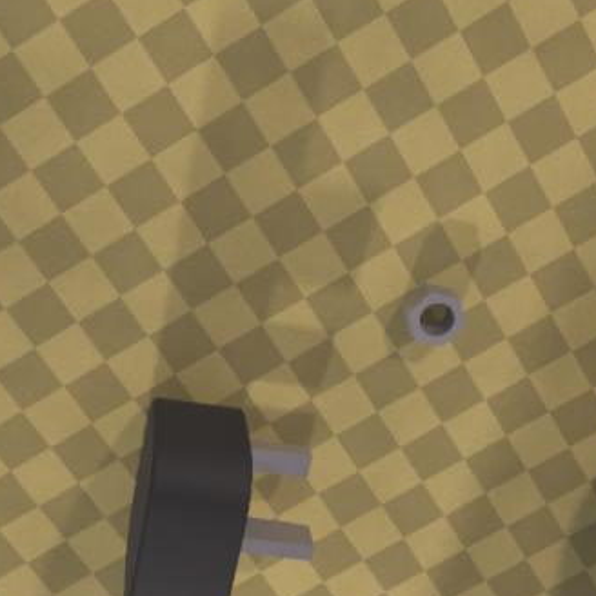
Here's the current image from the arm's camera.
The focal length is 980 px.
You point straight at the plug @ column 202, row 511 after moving 1.1 cm left and 7.0 cm down.
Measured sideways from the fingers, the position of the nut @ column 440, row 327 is 4.7 cm right.
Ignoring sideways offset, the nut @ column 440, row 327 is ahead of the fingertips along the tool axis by 10.6 cm.
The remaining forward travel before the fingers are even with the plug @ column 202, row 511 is 6.5 cm.
